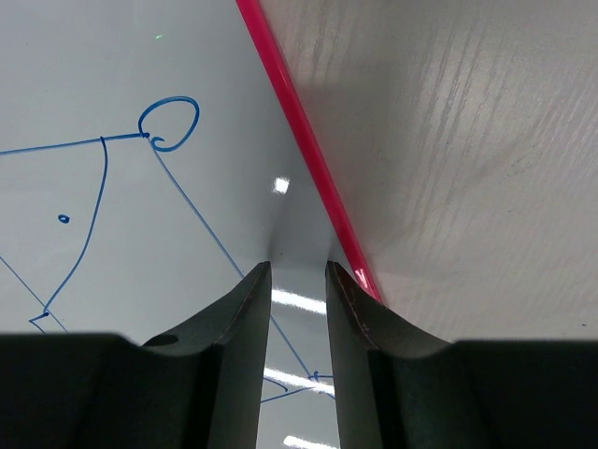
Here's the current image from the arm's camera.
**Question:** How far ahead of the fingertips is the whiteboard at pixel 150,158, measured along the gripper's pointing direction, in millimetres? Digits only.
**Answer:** 34

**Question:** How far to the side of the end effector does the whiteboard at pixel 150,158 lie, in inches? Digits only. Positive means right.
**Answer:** -2.3

